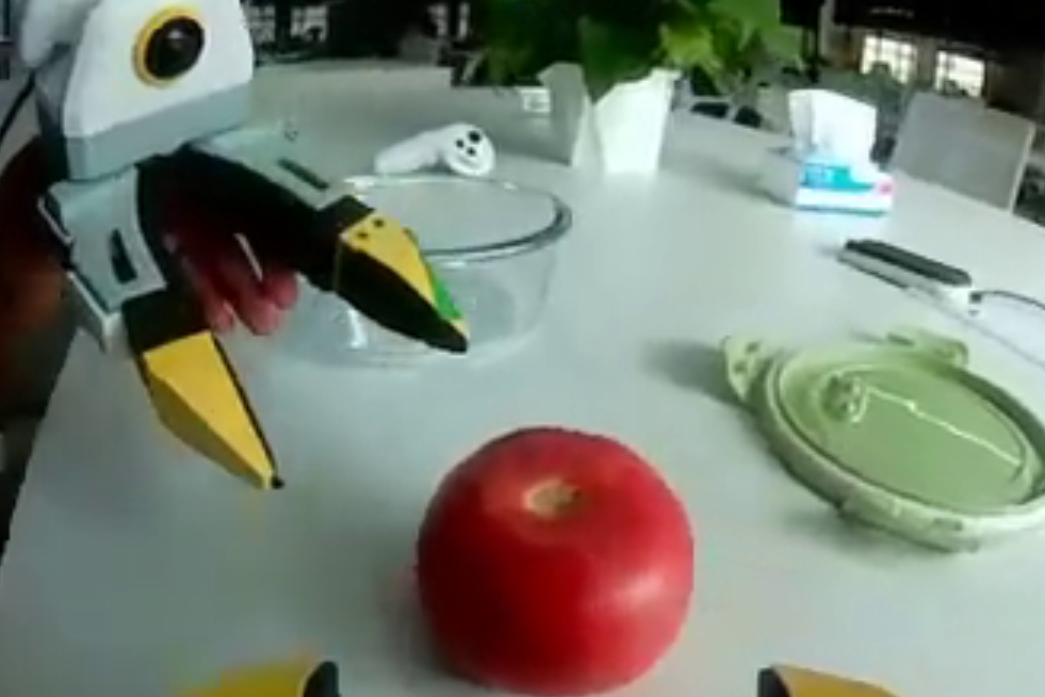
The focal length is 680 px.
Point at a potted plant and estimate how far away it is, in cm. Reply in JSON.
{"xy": [608, 14], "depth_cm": 65.3}
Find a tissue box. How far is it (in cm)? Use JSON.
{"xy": [810, 183], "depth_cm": 68.2}
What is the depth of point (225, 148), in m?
0.22
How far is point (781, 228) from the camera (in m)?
0.62
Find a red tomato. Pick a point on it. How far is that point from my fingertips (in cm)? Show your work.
Where the fingertips would meet: at (611, 632), depth ~ 12.8 cm
Red tomato: at (554, 557), depth ~ 14.4 cm
Ahead = object depth - fingertip depth = 14.4 - 12.8 = 1.6 cm
Right of the fingertips ~ -1.1 cm
Down from the fingertips ~ -1.1 cm
Distance = sqrt(ahead**2 + right**2 + down**2) = sqrt(1.6**2 + (-1.1)**2 + (-1.1)**2) = 2.2 cm
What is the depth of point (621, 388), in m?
0.32
